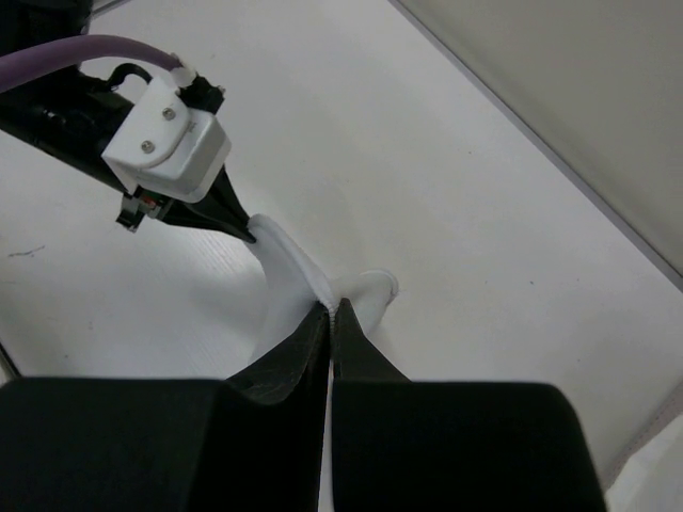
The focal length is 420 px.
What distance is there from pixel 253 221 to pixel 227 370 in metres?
0.22

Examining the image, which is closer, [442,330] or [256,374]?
[256,374]

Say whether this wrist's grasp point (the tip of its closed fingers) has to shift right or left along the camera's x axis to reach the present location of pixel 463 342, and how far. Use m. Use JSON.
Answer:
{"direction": "right", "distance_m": 0.145}

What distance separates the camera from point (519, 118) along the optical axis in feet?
2.06

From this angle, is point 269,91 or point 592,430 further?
point 269,91

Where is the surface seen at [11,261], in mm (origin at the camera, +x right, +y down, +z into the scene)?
(-408, 10, 497)

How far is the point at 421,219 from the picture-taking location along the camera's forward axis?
1.839ft

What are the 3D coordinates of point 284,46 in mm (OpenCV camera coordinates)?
(-100, -312, 628)

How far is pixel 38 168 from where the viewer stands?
535mm

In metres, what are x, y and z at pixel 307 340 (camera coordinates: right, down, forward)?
(-0.010, 0.021, 0.101)

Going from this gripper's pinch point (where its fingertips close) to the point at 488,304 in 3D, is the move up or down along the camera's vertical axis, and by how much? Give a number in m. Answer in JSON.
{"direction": "down", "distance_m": 0.047}

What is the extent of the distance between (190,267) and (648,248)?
62.1 centimetres

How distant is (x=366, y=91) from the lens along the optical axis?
616 millimetres

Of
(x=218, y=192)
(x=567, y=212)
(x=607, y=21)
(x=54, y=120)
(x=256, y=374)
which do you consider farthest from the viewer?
(x=567, y=212)

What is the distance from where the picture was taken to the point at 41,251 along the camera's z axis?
0.50m

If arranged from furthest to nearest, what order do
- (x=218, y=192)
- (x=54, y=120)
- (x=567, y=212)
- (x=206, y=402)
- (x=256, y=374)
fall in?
(x=567, y=212) > (x=218, y=192) > (x=54, y=120) > (x=256, y=374) > (x=206, y=402)

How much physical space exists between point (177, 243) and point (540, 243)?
0.47m

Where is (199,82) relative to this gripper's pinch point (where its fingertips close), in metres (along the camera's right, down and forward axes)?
(-0.070, -0.104, 0.058)

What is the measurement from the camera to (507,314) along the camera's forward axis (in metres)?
0.53

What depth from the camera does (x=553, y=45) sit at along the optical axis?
52.5 cm

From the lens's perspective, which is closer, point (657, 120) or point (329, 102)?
point (657, 120)

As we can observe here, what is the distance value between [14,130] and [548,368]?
0.56 m

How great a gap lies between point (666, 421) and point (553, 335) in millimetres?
146

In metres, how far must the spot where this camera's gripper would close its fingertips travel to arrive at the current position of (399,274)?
0.39

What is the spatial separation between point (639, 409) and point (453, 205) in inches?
13.49

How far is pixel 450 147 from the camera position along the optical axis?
59.8 cm

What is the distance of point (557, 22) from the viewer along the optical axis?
0.50 metres
